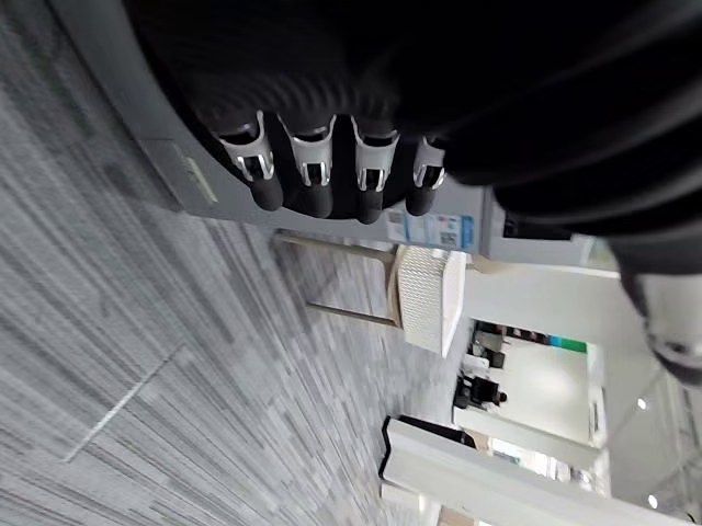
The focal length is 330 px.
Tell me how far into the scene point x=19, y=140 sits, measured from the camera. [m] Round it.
0.51 meters

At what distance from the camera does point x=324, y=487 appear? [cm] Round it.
181 centimeters

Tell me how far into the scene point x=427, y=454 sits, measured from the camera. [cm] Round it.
238 centimeters

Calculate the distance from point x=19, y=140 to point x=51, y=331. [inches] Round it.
13 inches

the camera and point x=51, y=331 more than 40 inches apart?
no

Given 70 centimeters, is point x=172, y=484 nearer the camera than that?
no

